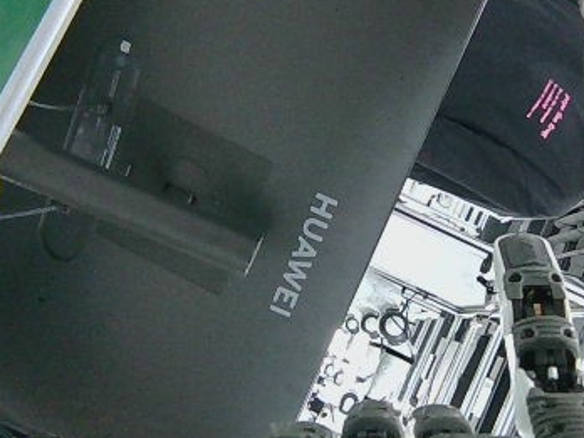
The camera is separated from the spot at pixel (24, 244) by 69.2 cm.
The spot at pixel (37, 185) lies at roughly 56.3 cm from the camera.
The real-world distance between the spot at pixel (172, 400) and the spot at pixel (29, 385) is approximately 13.9 cm.
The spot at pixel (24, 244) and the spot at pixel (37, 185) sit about 14.6 cm from each other.
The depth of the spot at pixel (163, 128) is 63.6 cm.
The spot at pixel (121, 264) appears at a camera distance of 66.6 cm.
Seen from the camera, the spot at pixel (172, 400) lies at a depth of 67.5 cm.
